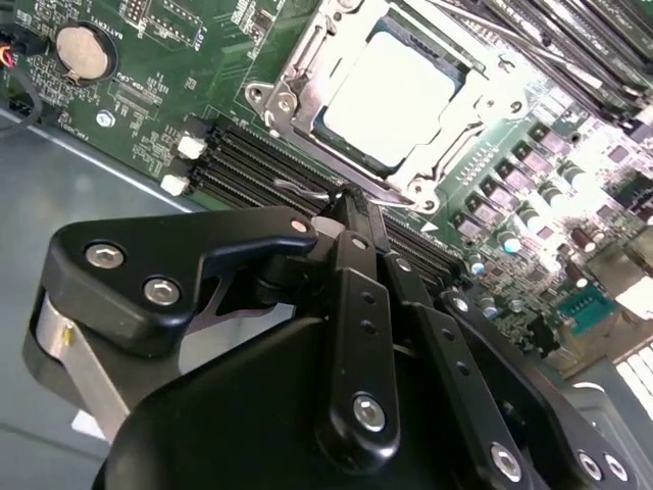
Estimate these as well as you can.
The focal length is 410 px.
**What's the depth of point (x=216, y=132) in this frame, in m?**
~0.168 m

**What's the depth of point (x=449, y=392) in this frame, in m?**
~0.075 m

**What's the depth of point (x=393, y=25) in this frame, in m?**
~0.153 m

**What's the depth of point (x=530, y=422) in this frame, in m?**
~0.090 m

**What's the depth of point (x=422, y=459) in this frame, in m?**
~0.067 m

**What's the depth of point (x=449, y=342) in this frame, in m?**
~0.090 m

